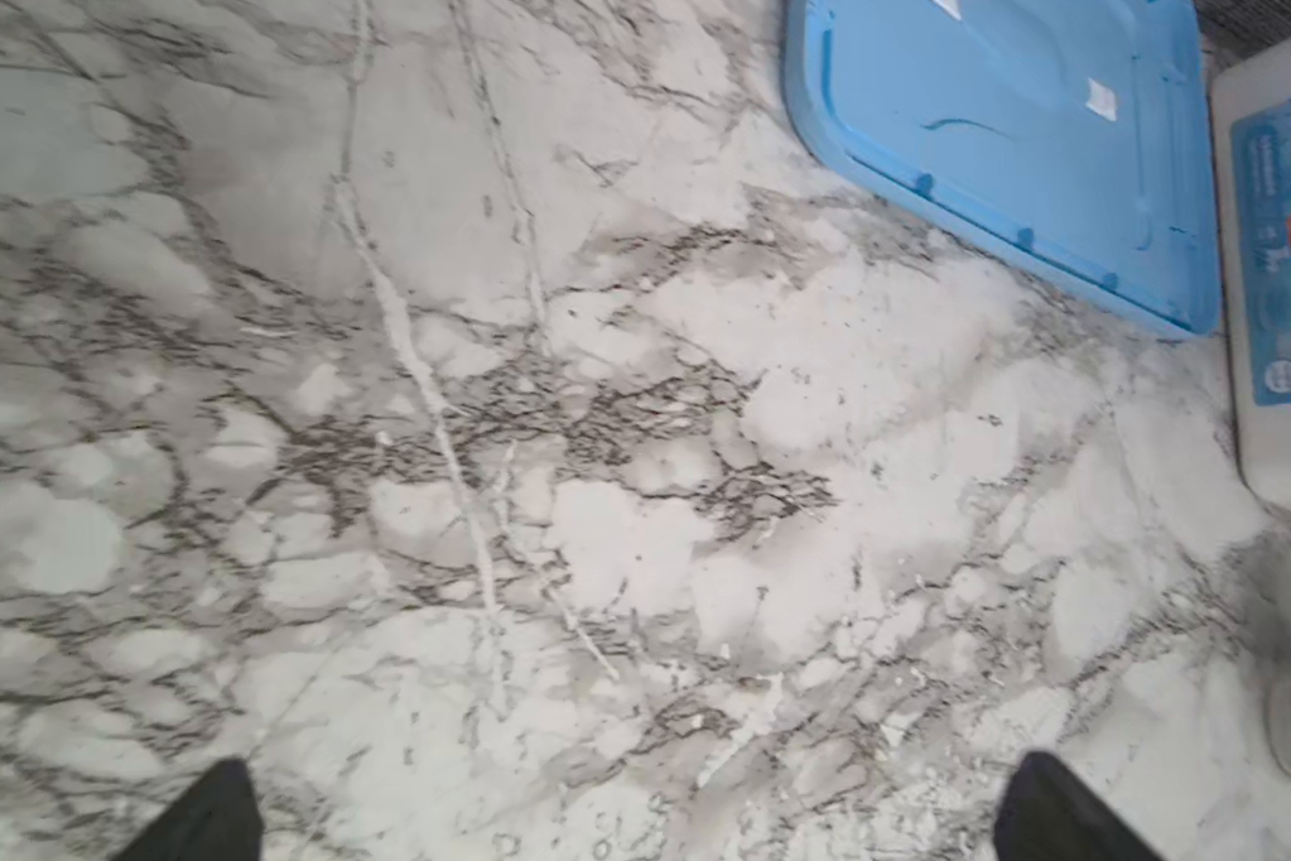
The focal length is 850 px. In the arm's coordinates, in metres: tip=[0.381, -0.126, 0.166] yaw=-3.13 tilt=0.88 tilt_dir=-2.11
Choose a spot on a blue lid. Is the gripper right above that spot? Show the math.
Blue lid: at (990, 37)
Spot straight below the gripper: (297, 667)
Offset right in the picture ≈ 0.319 m
Offset up in the picture ≈ 0.271 m
Picture right, in the arm's axes = (cos(yaw), sin(yaw)) = (cos(-3.13), sin(-3.13)) = (-1.000, -0.012)
Picture up, in the arm's axes = (-sin(yaw), cos(yaw)) = (0.012, -1.000)
Move = offset right × picture right + offset up × picture up = 0.319 × (-1.000, -0.012) + 0.271 × (0.012, -1.000) = (-0.316, -0.275) m
Goal = tip + move = (0.381, -0.126) + (-0.316, -0.275) = (0.065, -0.401) m
Length of the move = √((-0.316)² + (-0.275)²) = 0.419 m
Lined up (within 0.02 m)? 0.419 ≥ 0.02, so no
